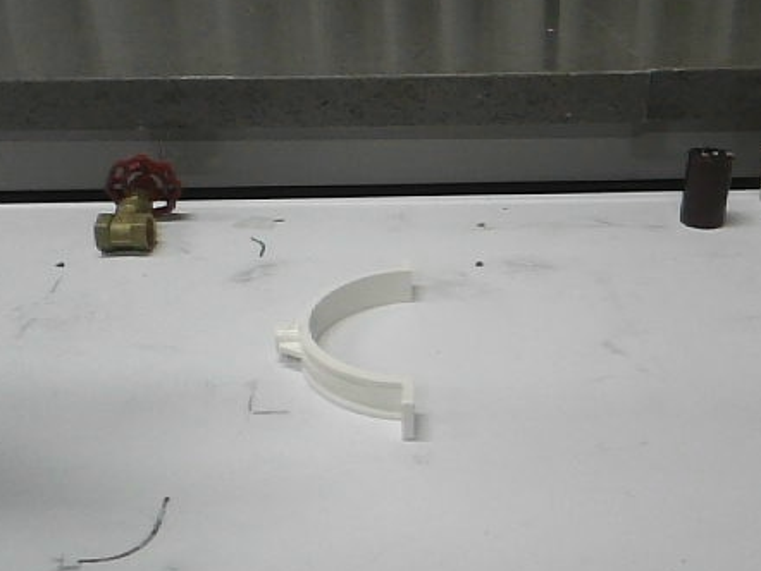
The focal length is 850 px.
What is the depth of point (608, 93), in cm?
61.8
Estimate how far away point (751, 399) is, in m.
0.41
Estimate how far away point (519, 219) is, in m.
0.62
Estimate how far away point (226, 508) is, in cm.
34.5
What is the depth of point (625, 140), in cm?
65.1
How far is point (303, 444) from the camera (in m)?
0.38
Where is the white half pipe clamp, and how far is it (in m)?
(357, 391), 0.399 m
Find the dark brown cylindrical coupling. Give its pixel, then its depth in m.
(706, 188), 0.577 m
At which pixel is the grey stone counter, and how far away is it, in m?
(24, 79), 0.628 m
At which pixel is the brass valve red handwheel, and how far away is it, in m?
(136, 183), 0.602 m
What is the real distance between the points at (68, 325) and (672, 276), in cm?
36.2
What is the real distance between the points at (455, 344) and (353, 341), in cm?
5.6
